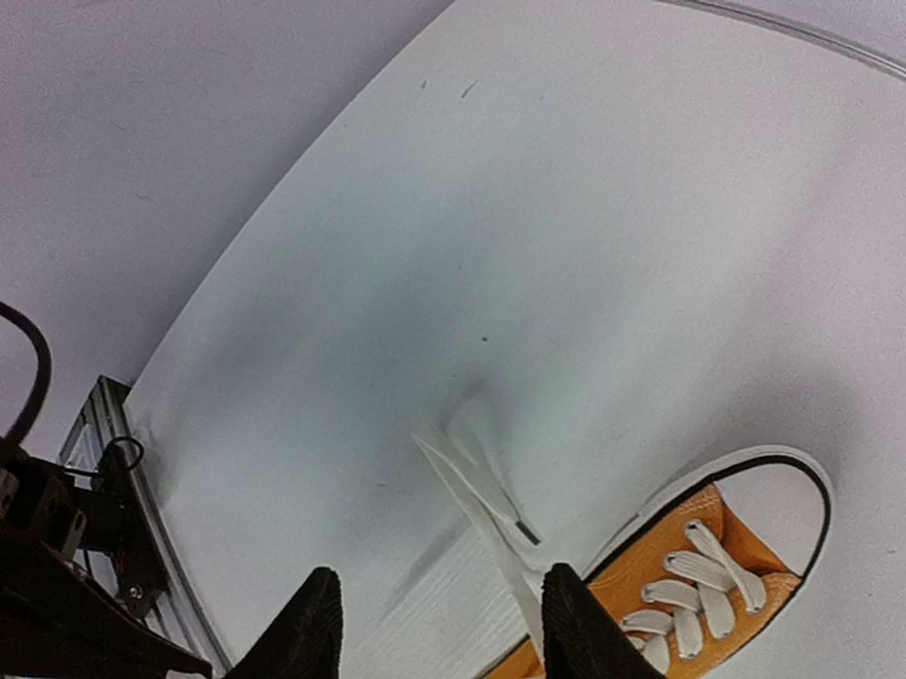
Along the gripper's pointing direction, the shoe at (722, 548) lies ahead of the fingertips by 51 mm.
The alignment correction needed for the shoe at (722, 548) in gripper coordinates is 115 mm right and 66 mm down.
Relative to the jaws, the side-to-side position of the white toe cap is 143 mm right.
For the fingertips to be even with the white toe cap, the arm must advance 58 mm.
